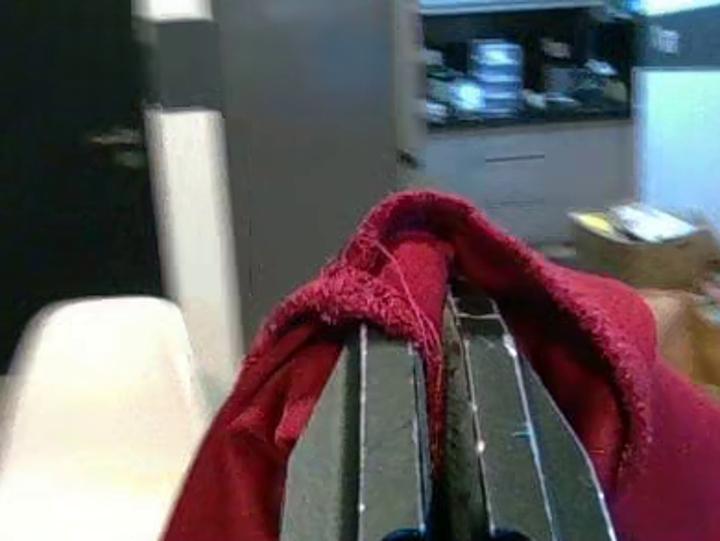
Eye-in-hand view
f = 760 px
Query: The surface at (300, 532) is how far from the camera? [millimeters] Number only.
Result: 70
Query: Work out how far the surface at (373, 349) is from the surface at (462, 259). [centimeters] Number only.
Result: 2.5
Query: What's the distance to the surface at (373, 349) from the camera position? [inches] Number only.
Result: 3.4
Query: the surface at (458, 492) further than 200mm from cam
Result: No.
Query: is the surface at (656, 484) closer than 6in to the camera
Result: Yes.
